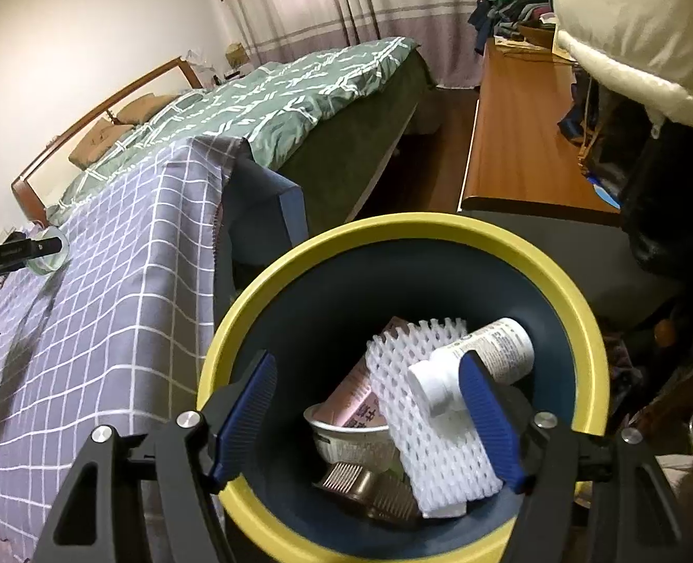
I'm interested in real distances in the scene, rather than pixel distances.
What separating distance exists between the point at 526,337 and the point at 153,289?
255 millimetres

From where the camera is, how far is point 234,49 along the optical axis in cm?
255.8

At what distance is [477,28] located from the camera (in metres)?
1.352

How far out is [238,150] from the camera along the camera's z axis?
14.42 inches

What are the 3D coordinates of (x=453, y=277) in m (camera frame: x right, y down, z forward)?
(0.079, -0.003, 0.230)

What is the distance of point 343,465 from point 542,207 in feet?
1.296

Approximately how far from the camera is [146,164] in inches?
12.78

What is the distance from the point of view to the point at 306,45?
235.1 centimetres

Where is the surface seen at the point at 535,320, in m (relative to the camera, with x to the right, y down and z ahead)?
(0.122, 0.026, 0.180)

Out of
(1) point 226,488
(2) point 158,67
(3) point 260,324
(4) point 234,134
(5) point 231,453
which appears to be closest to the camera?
(5) point 231,453

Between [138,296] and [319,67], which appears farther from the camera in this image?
[319,67]

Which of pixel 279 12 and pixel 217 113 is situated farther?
pixel 279 12

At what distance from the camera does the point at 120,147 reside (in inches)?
62.55

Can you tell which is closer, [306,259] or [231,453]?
[231,453]

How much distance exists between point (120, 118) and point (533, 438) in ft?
9.206

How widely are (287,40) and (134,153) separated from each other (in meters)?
1.866

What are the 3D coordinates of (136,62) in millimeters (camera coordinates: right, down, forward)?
(-1864, -1864, 1827)

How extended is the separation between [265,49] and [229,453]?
343.2 centimetres

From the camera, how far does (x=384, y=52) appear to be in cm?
127.3

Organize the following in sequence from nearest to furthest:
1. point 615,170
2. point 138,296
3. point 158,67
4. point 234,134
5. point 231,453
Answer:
point 231,453 → point 138,296 → point 615,170 → point 234,134 → point 158,67

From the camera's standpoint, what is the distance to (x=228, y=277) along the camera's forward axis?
28.5cm

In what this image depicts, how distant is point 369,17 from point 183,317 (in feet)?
9.373

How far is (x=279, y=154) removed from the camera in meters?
0.733
